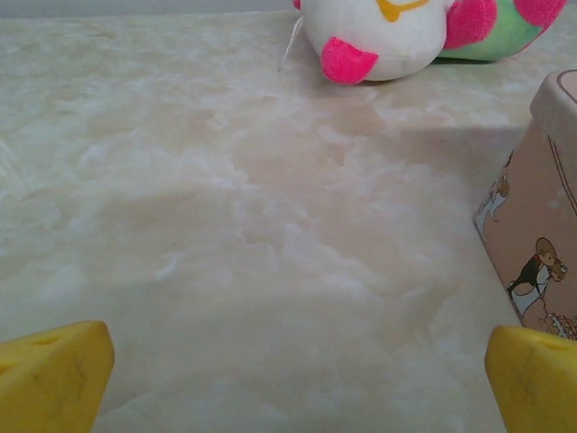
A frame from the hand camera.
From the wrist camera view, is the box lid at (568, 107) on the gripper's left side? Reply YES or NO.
NO.
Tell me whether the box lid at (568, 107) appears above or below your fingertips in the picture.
Above.
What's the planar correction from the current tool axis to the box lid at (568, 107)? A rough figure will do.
Right 10 cm / up 4 cm.
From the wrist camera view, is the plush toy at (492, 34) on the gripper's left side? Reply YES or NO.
NO.
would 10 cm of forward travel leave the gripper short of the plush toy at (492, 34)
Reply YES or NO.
YES.
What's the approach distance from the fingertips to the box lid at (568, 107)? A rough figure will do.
Approx. 7 cm.
